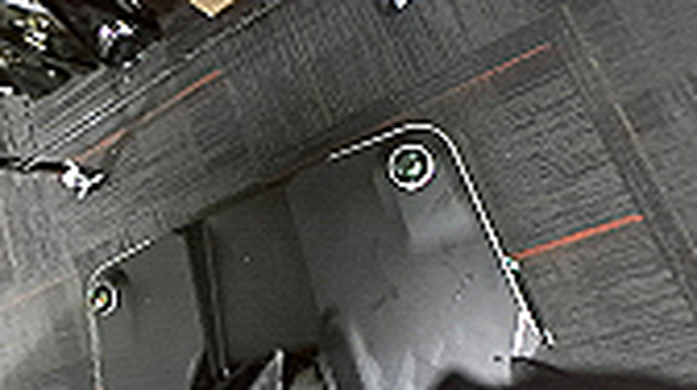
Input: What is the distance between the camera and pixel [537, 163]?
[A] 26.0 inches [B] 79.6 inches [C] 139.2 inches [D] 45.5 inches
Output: A
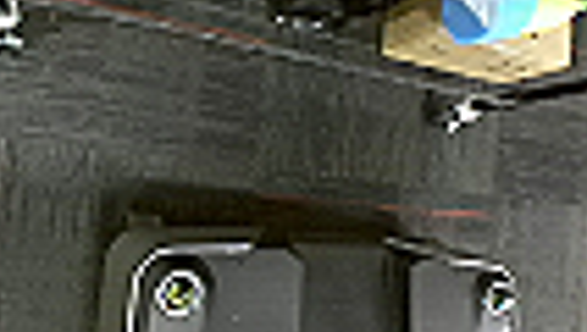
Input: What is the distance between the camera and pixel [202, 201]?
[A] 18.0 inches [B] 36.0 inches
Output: B
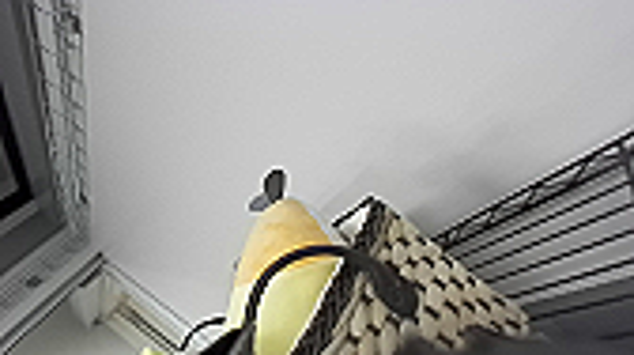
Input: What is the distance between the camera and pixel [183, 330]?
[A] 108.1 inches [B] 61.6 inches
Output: B
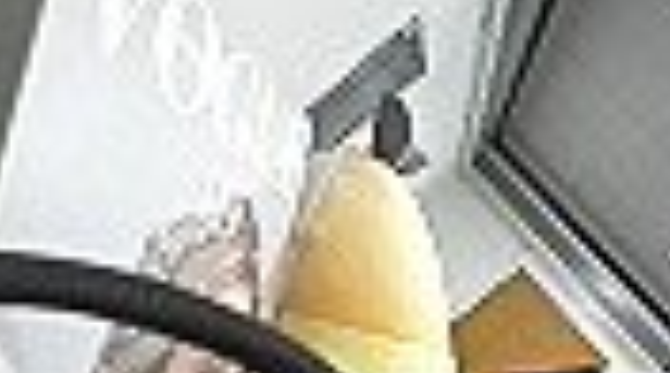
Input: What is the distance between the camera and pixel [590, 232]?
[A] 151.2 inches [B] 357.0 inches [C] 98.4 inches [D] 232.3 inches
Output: A
